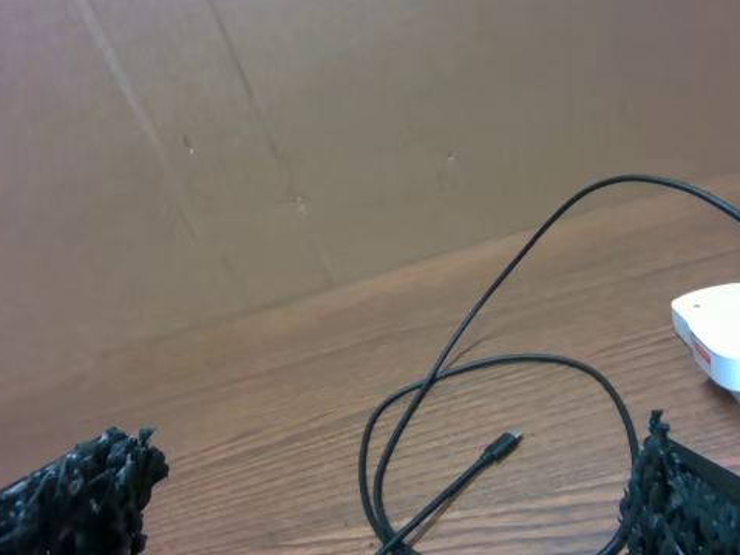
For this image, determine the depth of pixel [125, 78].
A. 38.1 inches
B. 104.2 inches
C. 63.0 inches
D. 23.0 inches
D. 23.0 inches
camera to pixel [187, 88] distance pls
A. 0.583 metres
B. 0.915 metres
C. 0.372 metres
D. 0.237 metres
A. 0.583 metres
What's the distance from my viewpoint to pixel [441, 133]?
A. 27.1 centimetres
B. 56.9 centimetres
B. 56.9 centimetres
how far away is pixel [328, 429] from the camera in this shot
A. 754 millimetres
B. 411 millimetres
B. 411 millimetres
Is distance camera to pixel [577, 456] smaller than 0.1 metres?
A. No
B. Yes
A. No
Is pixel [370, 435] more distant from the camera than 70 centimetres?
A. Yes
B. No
B. No
